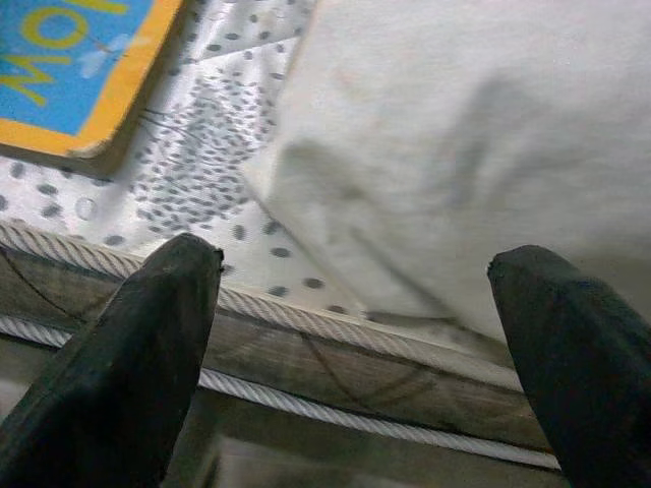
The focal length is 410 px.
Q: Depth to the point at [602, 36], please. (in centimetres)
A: 11.6 cm
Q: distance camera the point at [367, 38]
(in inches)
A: 6.0 in
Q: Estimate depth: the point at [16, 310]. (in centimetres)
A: 21.1 cm
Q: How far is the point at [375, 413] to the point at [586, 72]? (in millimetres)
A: 184 mm
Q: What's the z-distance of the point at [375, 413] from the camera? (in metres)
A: 0.225 m
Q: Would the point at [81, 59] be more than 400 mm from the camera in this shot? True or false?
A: false
